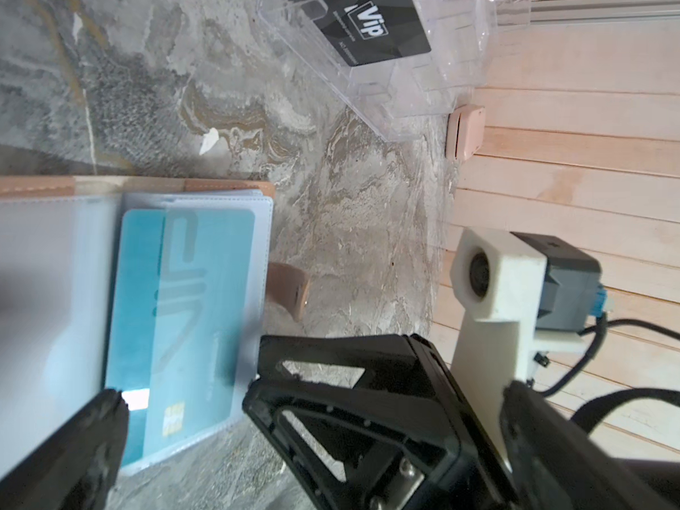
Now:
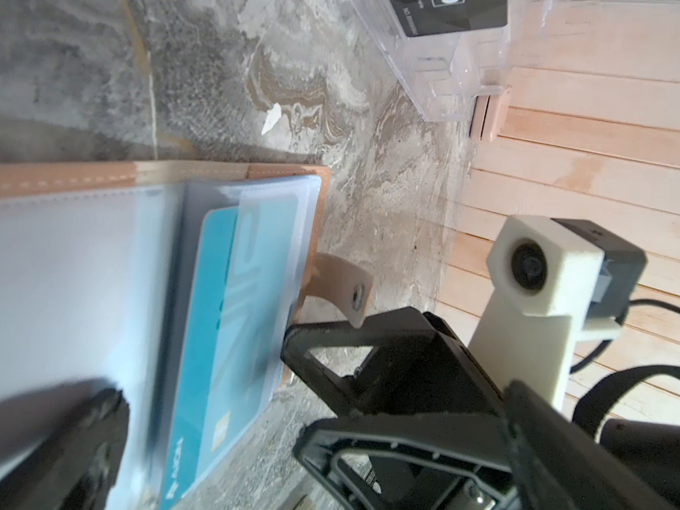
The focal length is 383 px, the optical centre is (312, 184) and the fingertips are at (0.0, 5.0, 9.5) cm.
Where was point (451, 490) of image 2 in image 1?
[389, 466]
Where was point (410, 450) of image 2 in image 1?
[344, 415]
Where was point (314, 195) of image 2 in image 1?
[261, 208]
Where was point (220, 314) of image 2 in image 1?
[156, 303]
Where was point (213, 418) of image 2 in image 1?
[161, 401]
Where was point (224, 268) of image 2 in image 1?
[155, 261]
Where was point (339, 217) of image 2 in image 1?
[294, 230]
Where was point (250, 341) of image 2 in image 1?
[202, 338]
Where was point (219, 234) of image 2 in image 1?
[144, 230]
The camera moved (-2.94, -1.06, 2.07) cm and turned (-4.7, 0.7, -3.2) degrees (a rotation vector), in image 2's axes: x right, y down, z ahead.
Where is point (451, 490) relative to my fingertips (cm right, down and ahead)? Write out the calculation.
Same point in image 1: (389, 466)
Lens distortion: small
Without the rotation = (389, 466) rotated by (4.7, -0.7, 3.2) degrees = (366, 423)
Shift in x = 366 - 451 = -85 px
Pixels from centre = 366 - 312 = 54 px
Depth = (focal length × move right - pixels from centre × move ahead) / shift = (383 × (-2.94) - 54 × 2.07) / (-85) = (-1126.02 - 111.78) / (-85) = -1237.8 / (-85) = 14.6 cm
Right of the camera ≈ 5.3 cm
Down from the camera ≈ 11.0 cm
From the fingertips = (right, down, depth) - fingertips = (5.3, 11.0, 14.6) - (0.0, 5.0, 9.5) = (5.3, 6.0, 5.1) cm
Would closing now pinch that exact spot? no
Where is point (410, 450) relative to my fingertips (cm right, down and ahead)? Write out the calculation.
Same point in image 1: (344, 415)
Lens distortion: small
Without the rotation = (344, 415) rotated by (4.7, -0.7, 3.2) degrees = (326, 375)
Shift in x = 326 - 410 = -84 px
Pixels from centre = 326 - 312 = 14 px
Depth = (focal length × move right - pixels from centre × move ahead) / shift = (383 × (-2.94) - 14 × 2.07) / (-84) = (-1126.02 - 28.98) / (-84) = -1155 / (-84) = 13.8 cm
Right of the camera ≈ 3.5 cm
Down from the camera ≈ 9.0 cm
From the fingertips = (right, down, depth) - fingertips = (3.5, 9.0, 13.8) - (0.0, 5.0, 9.5) = (3.5, 4.0, 4.3) cm
Would closing now pinch that exact spot? no
